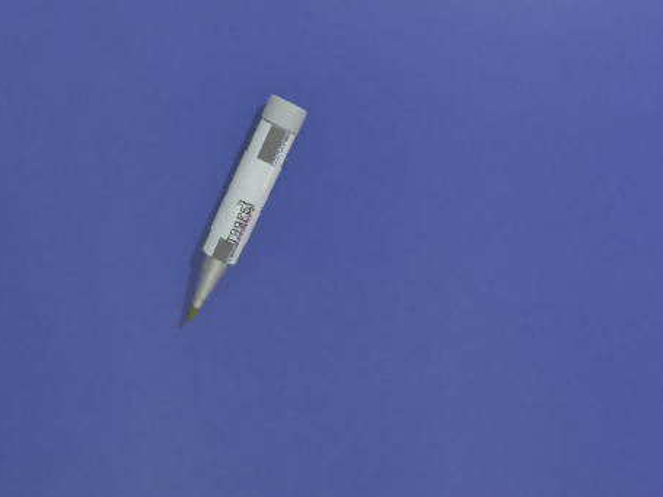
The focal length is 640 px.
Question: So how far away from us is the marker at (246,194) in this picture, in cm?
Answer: roughly 27.2 centimeters

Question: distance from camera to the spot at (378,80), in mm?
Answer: roughly 281 millimeters

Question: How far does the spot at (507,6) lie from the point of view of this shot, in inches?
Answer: roughly 10.9 inches

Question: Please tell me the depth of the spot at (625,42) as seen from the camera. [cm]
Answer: roughly 28.5 centimeters

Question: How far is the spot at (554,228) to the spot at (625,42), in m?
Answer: roughly 0.083 meters

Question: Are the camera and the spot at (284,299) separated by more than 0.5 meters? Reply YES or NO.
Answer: NO

